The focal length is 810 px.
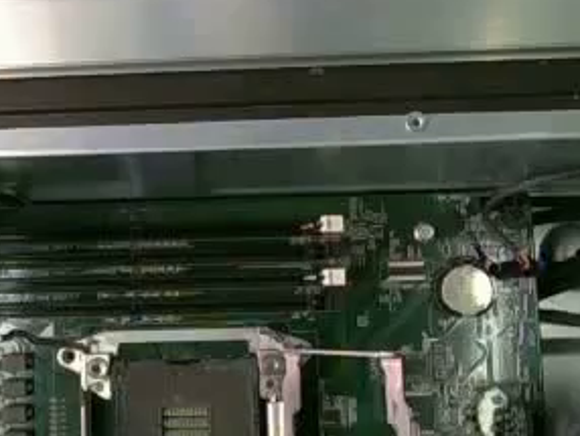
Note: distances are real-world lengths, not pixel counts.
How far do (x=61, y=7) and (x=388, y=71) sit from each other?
22.2 centimetres

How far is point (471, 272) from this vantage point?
1.099 ft

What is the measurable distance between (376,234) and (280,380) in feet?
0.23

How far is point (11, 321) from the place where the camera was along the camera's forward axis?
1.043ft

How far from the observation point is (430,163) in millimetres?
291

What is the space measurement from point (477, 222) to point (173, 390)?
141 millimetres

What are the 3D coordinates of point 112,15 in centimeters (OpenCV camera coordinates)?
(-8.1, -9.3, 36.2)

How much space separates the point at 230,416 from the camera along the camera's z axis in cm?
32.0

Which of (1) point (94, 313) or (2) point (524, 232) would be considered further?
(2) point (524, 232)

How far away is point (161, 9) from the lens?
0.36m

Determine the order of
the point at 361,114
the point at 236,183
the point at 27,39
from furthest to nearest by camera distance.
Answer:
the point at 27,39 > the point at 236,183 > the point at 361,114

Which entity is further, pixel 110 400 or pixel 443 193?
pixel 443 193

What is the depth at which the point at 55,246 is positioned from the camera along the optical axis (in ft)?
1.05

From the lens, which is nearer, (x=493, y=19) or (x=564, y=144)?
(x=564, y=144)

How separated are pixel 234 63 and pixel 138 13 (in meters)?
0.05

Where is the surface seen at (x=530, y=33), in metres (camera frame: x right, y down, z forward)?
(0.105, -0.082, 0.379)

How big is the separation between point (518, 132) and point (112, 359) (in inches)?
7.52

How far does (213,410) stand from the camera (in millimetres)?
320

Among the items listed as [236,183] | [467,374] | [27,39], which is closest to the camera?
[236,183]

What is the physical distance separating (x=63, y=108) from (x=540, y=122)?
109 mm

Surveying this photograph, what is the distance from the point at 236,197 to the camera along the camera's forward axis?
0.33 m

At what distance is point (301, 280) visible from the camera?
12.94 inches

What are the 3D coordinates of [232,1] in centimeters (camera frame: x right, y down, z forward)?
(-2.7, -9.9, 36.8)
